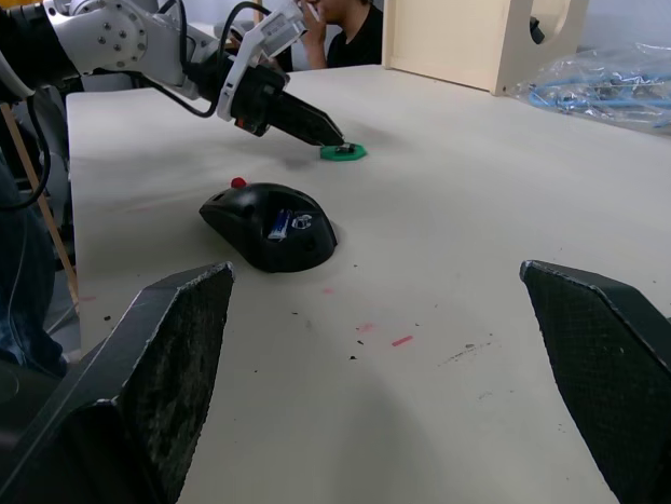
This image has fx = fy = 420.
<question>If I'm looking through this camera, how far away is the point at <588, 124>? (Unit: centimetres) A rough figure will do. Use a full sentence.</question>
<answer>The depth of the point at <588, 124> is 55 cm.</answer>
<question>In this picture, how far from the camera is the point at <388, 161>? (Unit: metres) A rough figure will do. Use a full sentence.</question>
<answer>Seen from the camera, the point at <388, 161> lies at a depth of 0.43 m.</answer>
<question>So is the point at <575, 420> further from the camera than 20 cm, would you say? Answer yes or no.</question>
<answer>no</answer>
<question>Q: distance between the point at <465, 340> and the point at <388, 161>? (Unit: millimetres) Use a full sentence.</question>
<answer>A string stretched from the point at <465, 340> to the point at <388, 161> would measure 259 mm.</answer>
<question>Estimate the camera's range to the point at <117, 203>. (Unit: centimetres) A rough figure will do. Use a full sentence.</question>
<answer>The point at <117, 203> is at a depth of 34 cm.</answer>
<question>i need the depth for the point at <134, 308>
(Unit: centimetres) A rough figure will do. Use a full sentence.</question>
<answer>The point at <134, 308> appears at a camera distance of 7 cm.</answer>
